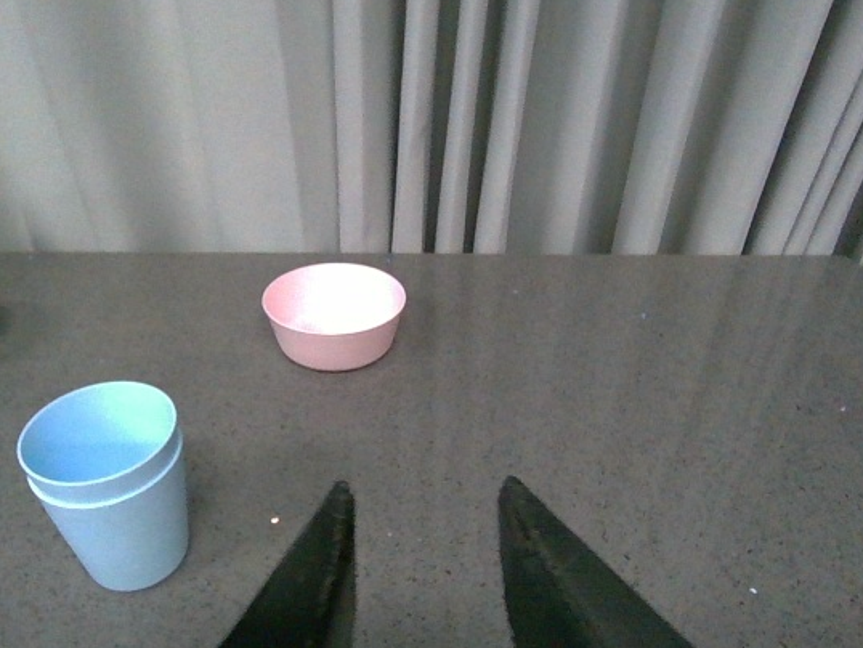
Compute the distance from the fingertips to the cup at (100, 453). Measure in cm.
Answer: I estimate 30.5 cm.
